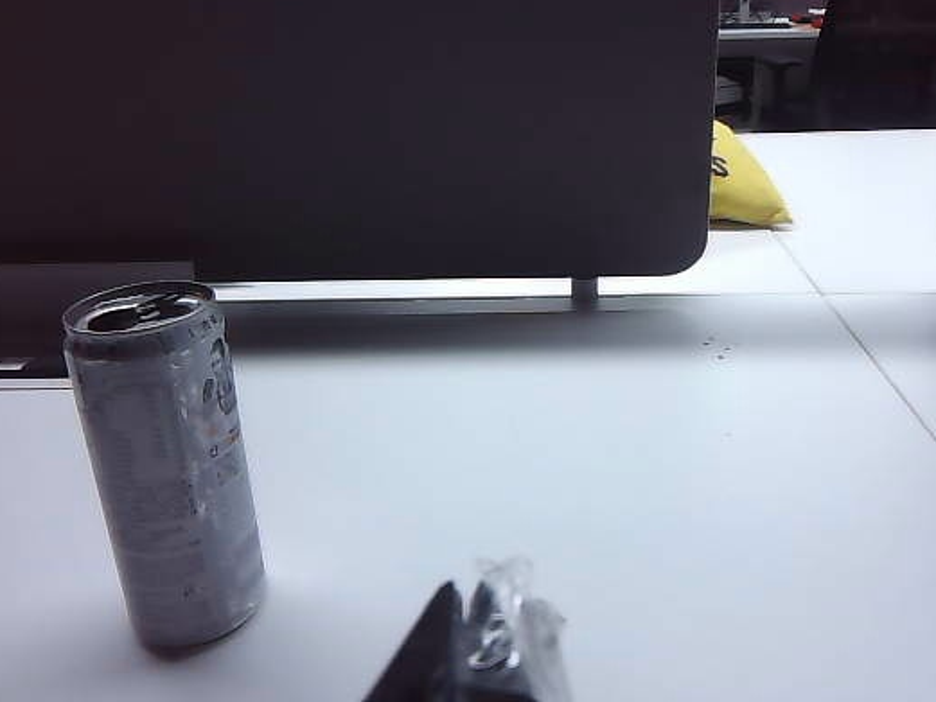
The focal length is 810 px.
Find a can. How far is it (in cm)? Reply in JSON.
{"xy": [162, 464], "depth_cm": 30.3}
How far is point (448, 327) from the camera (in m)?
0.639
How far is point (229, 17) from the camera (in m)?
0.610
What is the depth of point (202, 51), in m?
0.620
